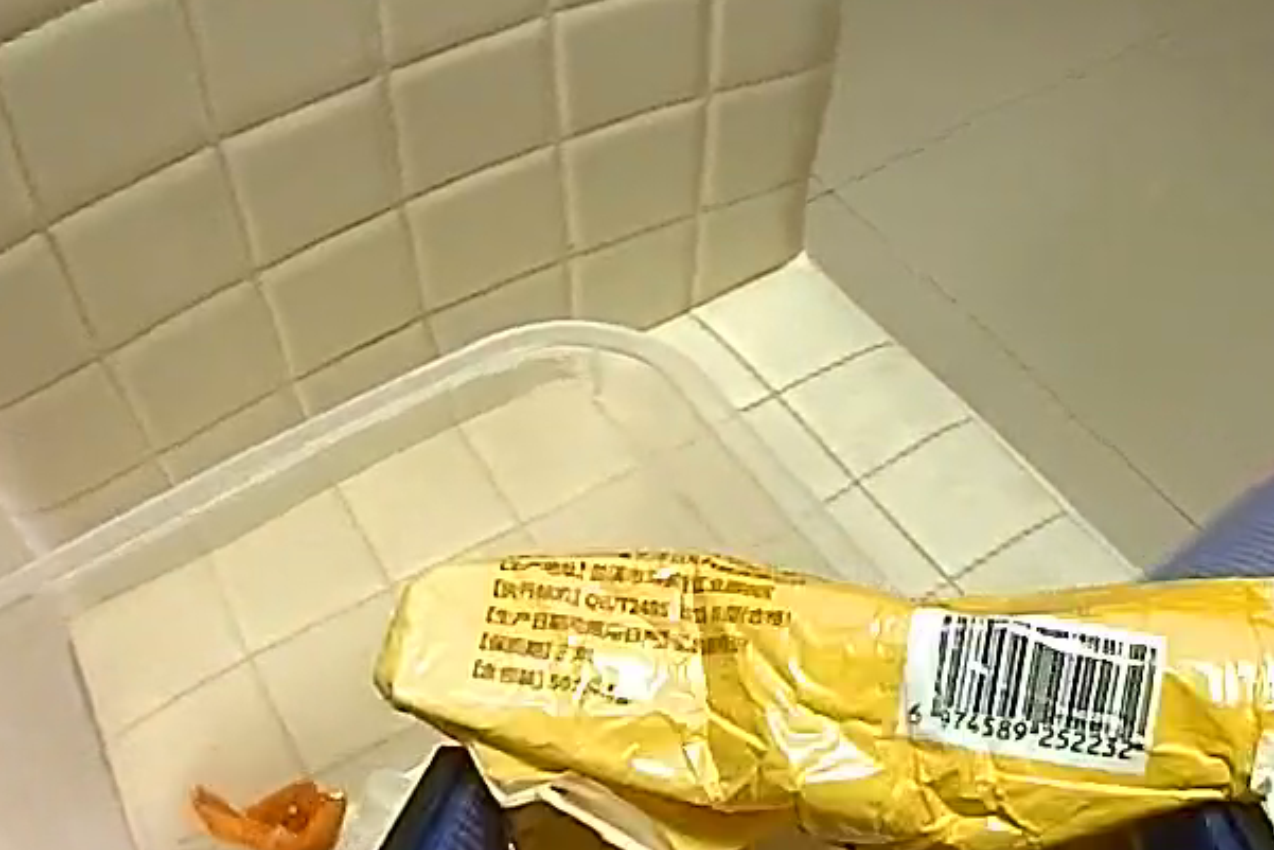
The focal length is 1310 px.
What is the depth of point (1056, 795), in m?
0.10
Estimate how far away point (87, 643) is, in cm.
33.5
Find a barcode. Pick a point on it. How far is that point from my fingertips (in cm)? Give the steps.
Where the fingertips would meet: at (833, 787), depth ≈ 12.9 cm
Barcode: at (1029, 685), depth ≈ 10.2 cm
Ahead = object depth − fingertip depth = 10.2 − 12.9 = -2.7 cm
Right of the fingertips ≈ 1.5 cm
Down from the fingertips ≈ -1.6 cm
Total distance = √(ahead² + right² + down²) = √((-2.7)² + 1.5² + (-1.6)²) = 3.5 cm
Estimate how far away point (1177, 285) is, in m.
1.31
